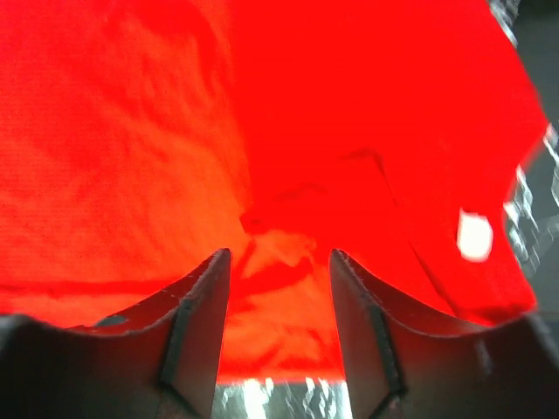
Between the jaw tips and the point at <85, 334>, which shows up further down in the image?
the point at <85, 334>
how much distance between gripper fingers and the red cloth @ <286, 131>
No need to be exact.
0.12 m
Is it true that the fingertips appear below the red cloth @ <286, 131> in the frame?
yes
